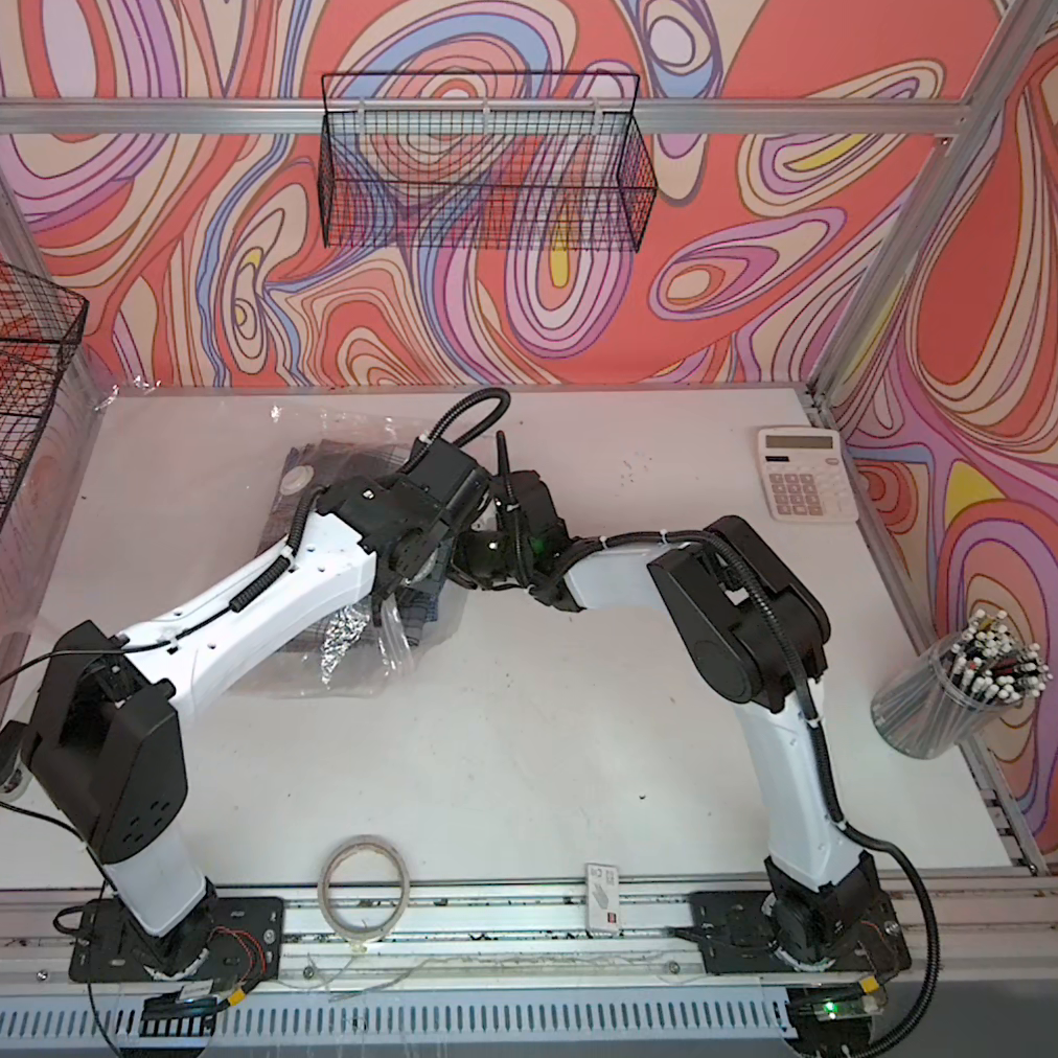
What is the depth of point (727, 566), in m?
0.650
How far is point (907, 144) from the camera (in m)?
0.955
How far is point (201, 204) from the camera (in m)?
1.022
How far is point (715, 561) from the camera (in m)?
0.646
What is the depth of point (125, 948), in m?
0.737
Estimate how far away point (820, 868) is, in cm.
63.4
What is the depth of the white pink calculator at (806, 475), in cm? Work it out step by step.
Actual size ~ 12.5 cm
Edge pixels: (763, 482), (848, 468)
Size in pixels = sqrt((848 - 763)**2 + (482 - 468)**2) = 86 px
Focal length ~ 770 px
Distance = focal length * actual size / size in pixels = 770 * 12.5 / 86 = 111.9 cm
